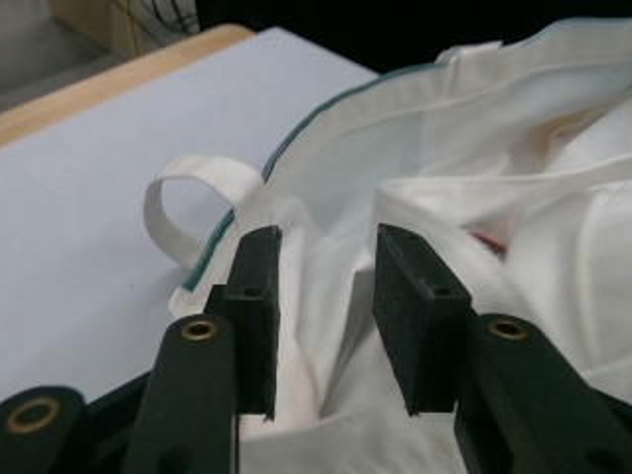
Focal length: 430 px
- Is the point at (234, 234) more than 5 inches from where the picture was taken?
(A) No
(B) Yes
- B
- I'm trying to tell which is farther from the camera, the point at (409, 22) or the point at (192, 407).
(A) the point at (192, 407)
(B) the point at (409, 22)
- B
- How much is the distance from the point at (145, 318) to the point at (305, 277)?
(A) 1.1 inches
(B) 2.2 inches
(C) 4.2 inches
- C
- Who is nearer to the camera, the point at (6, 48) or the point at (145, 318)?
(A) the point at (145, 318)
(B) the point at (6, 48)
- A
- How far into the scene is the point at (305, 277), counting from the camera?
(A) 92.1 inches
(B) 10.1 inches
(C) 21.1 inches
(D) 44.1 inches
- B
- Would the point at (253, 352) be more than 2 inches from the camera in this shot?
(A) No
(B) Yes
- B
